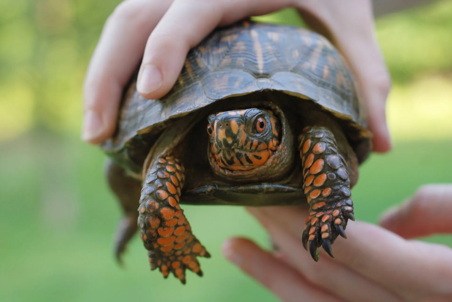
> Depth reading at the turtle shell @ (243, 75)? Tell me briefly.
The camera is 21.0cm from the turtle shell @ (243, 75).
